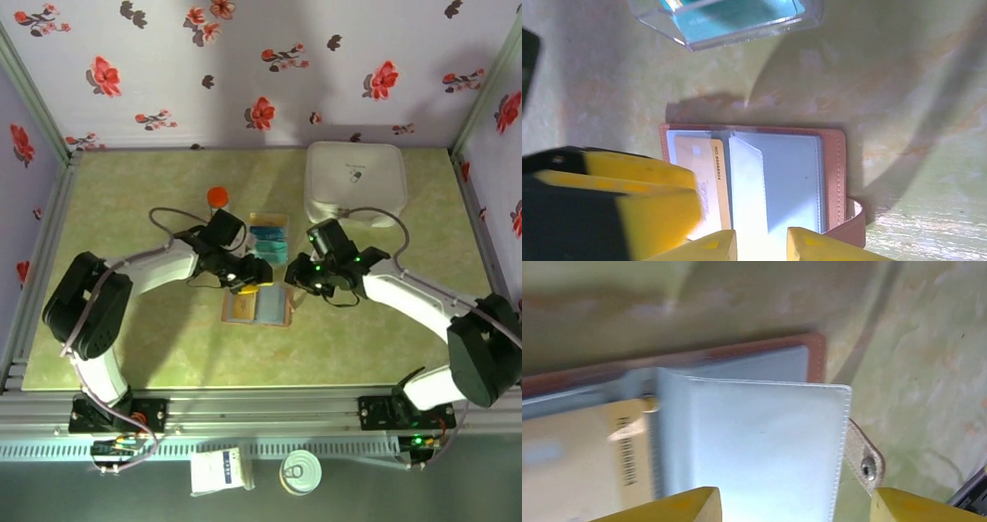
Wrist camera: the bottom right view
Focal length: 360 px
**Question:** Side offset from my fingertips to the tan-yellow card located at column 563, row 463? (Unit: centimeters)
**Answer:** 6.4 centimeters to the left or so.

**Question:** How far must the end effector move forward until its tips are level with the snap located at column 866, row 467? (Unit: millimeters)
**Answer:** Approx. 48 millimeters.

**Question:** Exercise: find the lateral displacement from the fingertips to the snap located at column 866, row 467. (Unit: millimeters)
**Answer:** That's 31 millimeters to the right.

